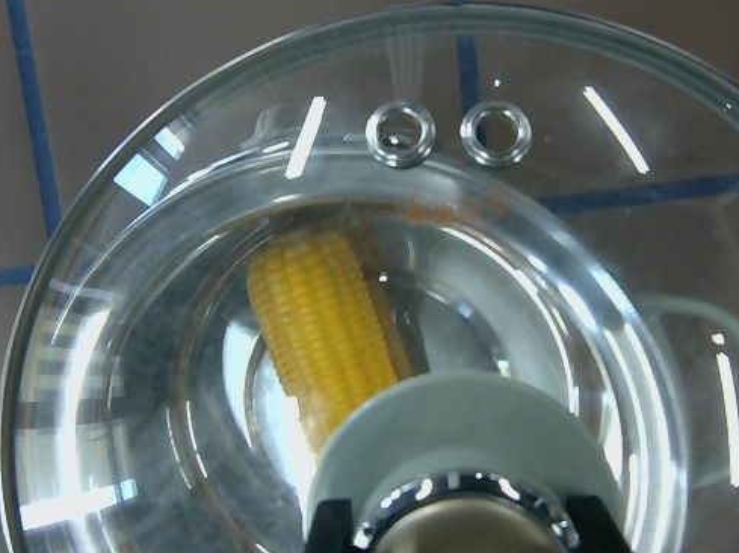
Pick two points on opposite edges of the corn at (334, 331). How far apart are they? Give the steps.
True span ≈ 4.9 cm
Opposite edges: (272, 356), (387, 311)
Span in the image = √((387 − 272)² + (356 − 311)²) = 123 px
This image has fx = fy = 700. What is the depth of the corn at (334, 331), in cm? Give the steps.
Distance from the camera = focal length × true span ÷ span in the image = 700 × 4.9 ÷ 123 = 27.9 cm
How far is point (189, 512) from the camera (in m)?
0.246
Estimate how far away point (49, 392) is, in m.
0.208
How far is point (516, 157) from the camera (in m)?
0.235
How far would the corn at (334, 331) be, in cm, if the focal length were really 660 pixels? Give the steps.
Distance from the camera = focal length × true span ÷ span in the image = 660 × 4.9 ÷ 123 = 26.3 cm
